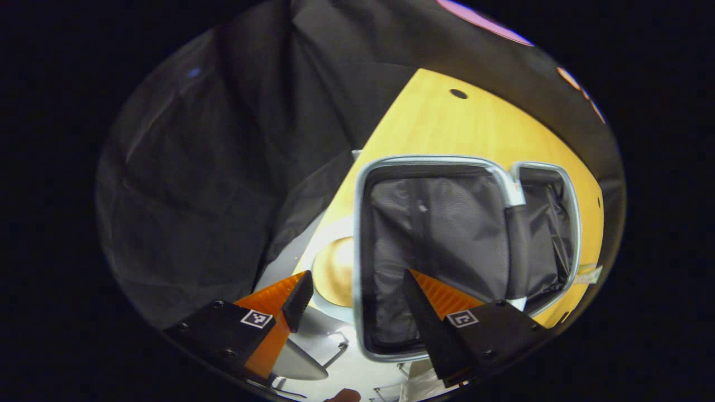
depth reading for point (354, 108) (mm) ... 672
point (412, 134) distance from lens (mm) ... 290
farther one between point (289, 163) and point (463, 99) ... point (289, 163)
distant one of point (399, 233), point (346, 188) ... point (346, 188)
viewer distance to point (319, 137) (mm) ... 703
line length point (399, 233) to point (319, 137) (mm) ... 653
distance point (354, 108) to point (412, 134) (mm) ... 513
